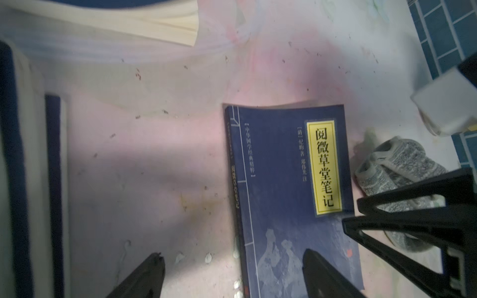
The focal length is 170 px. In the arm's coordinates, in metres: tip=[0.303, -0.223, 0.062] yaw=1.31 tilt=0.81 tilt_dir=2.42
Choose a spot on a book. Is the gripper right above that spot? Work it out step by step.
Book: pixel (289, 146)
Where the gripper would land: (208, 238)
Error right in the image ≈ 0.074 m
Error up in the image ≈ 0.077 m
Image right, in the arm's axes = (cos(yaw), sin(yaw)) = (cos(1.31), sin(1.31)) = (0.258, 0.966)
Image up, in the arm's axes = (-sin(yaw), cos(yaw)) = (-0.966, 0.258)
Move = error right · image right + error up · image up = 0.074 · (0.258, 0.966) + 0.077 · (-0.966, 0.258) = (-0.055, 0.091) m
New position = tip + move = (0.303, -0.223) + (-0.055, 0.091) = (0.248, -0.132) m
Length of the move = √((-0.055)² + 0.091²) = 0.106 m
Lined up (within 0.02 m)? 0.106 ≥ 0.02, so no
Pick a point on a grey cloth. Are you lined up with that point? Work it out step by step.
Grey cloth: pixel (398, 165)
Where the gripper would land: (208, 238)
Error right in the image ≈ 0.250 m
Error up in the image ≈ 0.072 m
Image right, in the arm's axes = (cos(yaw), sin(yaw)) = (cos(1.31), sin(1.31)) = (0.258, 0.966)
Image up, in the arm's axes = (-sin(yaw), cos(yaw)) = (-0.966, 0.258)
Move = error right · image right + error up · image up = 0.250 · (0.258, 0.966) + 0.072 · (-0.966, 0.258) = (-0.005, 0.260) m
New position = tip + move = (0.303, -0.223) + (-0.005, 0.260) = (0.298, 0.037) m
Length of the move = √((-0.005)² + 0.260²) = 0.260 m
Lined up (within 0.02 m)? 0.260 ≥ 0.02, so no
